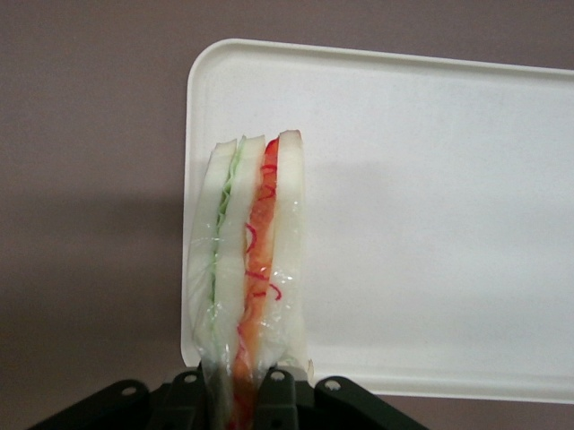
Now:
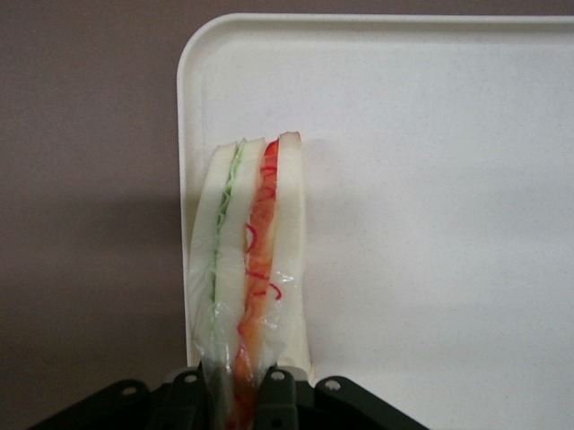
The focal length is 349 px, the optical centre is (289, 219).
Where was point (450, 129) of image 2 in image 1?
[394, 139]
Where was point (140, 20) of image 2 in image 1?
[160, 36]
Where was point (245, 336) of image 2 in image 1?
moved
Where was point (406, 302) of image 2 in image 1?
[355, 269]
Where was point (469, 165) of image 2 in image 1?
[407, 167]
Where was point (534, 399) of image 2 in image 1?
[447, 349]
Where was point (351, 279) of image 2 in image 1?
[313, 250]
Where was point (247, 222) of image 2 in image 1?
moved
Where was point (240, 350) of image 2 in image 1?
moved
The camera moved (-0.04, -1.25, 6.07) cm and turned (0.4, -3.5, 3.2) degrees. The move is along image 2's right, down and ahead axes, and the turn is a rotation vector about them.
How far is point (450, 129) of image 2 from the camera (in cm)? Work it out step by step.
Same point in image 1: (394, 139)
Lens distortion: small
Without the rotation = (394, 139) rotated by (-0.4, 3.5, -3.2) degrees = (413, 134)
Parallax in x = 413 − 450 = -37 px
Pixels from centre = 413 − 289 = 124 px
Depth = (focal length × move right − pixels from centre × move ahead) ÷ parallax = (349 × (-0.04) − 124 × 6.07) ÷ (-37) = (-13.96 − 752.68) ÷ (-37) = -766.64 ÷ (-37) = 20.7 cm
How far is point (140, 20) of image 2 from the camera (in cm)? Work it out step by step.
Same point in image 1: (160, 36)
Lens distortion: small
Without the rotation = (160, 36) rotated by (-0.4, 3.5, -3.2) degrees = (175, 50)
Parallax in x = 175 − 140 = 35 px
Pixels from centre = 175 − 289 = -114 px
Depth = (focal length × move right − pixels from centre × move ahead) ÷ parallax = (349 × (-0.04) − (-114) × 6.07) ÷ 35 = (-13.96 − (-691.98)) ÷ 35 = 678.02 ÷ 35 = 19.4 cm
